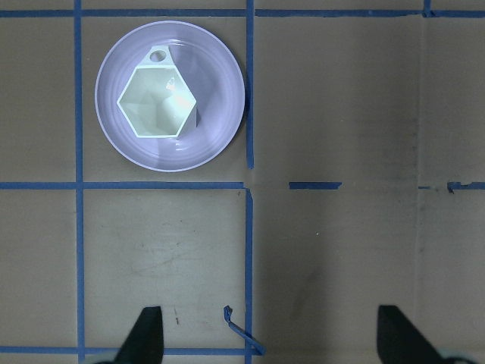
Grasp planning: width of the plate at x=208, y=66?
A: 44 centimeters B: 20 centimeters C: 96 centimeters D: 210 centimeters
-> B
